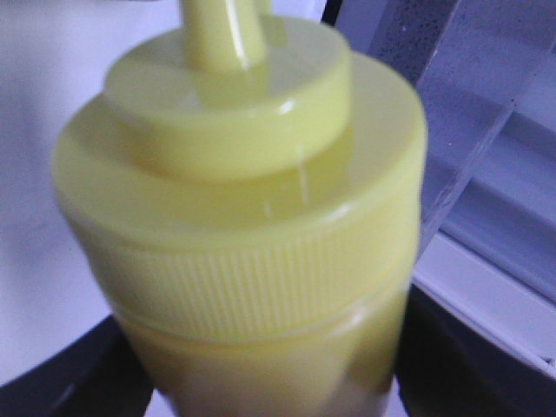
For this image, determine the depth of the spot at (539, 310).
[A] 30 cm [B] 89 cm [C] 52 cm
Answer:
[B]
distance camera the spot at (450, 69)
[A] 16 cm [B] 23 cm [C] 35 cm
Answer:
[C]
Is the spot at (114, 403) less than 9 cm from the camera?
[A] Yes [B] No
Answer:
[A]
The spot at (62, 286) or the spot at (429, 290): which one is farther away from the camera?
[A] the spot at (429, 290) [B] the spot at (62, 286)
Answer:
[A]
